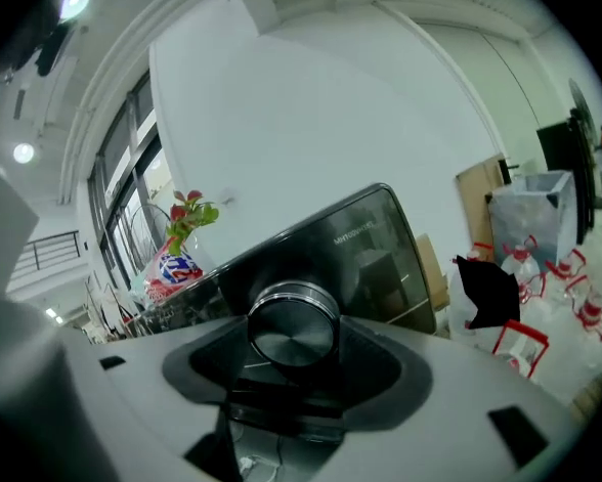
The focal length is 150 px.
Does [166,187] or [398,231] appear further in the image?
[166,187]

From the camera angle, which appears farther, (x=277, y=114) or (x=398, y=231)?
(x=277, y=114)

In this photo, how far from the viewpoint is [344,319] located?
0.087 meters

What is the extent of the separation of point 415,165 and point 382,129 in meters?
0.272

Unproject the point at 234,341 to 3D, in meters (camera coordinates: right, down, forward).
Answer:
(-0.036, 0.056, 0.072)

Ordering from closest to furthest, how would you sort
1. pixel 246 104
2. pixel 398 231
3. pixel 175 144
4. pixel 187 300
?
1. pixel 398 231
2. pixel 187 300
3. pixel 246 104
4. pixel 175 144

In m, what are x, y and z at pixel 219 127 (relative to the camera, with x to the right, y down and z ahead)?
(-0.547, -0.784, 0.842)

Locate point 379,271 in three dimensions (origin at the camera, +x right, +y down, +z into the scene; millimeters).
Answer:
(55, 21, 101)

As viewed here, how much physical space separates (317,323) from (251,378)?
113mm

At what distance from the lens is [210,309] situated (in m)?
0.120

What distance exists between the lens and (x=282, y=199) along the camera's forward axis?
0.887 metres

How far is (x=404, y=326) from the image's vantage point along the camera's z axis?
0.102 meters

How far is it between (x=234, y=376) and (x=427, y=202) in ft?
3.508

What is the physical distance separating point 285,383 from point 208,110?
1467 mm

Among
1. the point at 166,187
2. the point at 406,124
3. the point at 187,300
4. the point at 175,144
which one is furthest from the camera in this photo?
the point at 166,187

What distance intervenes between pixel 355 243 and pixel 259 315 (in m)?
0.079

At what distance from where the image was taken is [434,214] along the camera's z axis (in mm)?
751

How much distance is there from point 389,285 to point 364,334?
0.050 m

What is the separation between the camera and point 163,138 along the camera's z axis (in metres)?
0.909

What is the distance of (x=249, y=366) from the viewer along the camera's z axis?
11.9 cm

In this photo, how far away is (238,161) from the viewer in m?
0.876

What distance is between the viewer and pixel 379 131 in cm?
71.8

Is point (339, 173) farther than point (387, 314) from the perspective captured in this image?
Yes
